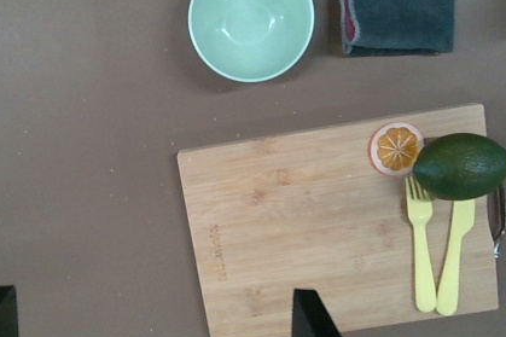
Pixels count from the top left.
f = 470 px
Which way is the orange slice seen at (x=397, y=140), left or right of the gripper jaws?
right
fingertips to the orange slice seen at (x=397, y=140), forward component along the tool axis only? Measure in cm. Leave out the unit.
33
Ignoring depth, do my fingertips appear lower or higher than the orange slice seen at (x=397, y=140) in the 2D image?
lower
